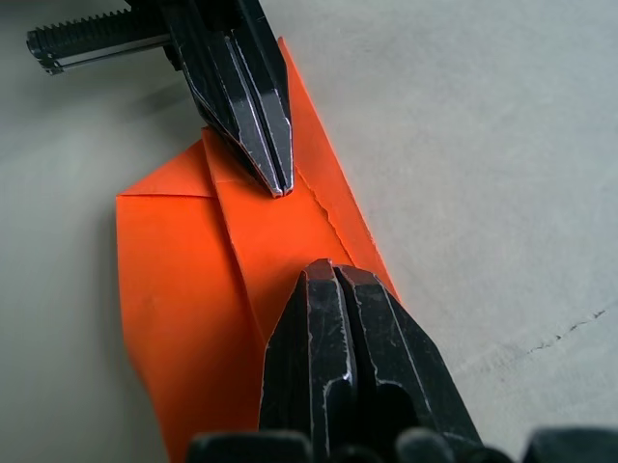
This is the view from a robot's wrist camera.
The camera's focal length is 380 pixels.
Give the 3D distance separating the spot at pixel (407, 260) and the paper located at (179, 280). Close to 6.6 cm.
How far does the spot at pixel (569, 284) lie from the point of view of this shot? That's 9.7 cm.
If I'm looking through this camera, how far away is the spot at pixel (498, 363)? Roughly 9.1 cm.
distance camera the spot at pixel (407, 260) It's roughly 10.7 cm from the lens.
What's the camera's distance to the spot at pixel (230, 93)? Somewhere near 11.3 cm.
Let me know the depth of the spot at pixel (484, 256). Looks like 10.4 cm.
